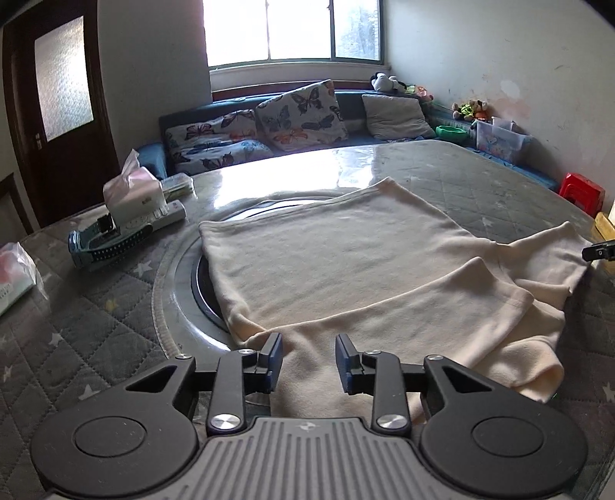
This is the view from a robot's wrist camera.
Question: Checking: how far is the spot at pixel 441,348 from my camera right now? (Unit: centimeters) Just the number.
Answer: 18.4

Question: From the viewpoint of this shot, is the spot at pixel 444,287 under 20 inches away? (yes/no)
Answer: Yes

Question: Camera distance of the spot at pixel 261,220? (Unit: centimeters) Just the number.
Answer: 35.4

